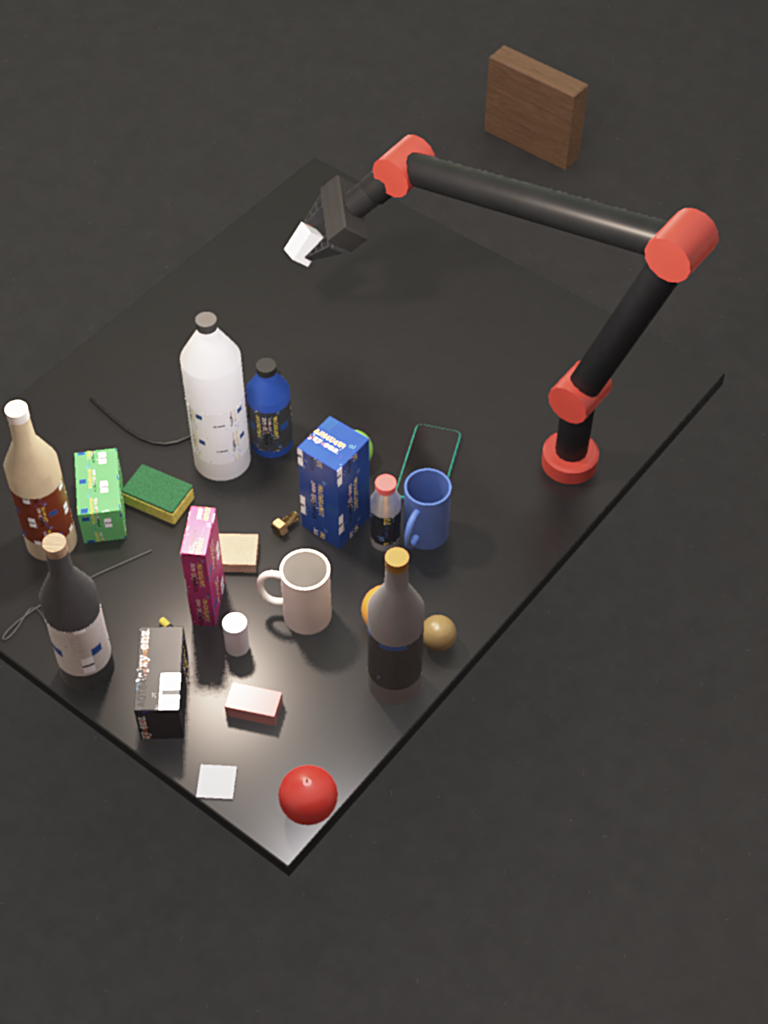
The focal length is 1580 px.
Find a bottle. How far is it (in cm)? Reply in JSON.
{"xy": [395, 634], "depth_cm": 207.9}
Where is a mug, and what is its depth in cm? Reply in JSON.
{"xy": [299, 601], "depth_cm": 222.7}
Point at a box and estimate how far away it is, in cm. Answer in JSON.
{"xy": [239, 552], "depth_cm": 235.6}
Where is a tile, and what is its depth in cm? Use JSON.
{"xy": [216, 782], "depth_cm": 214.3}
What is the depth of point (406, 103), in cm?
422.7
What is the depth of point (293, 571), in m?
2.273
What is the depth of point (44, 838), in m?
2.917
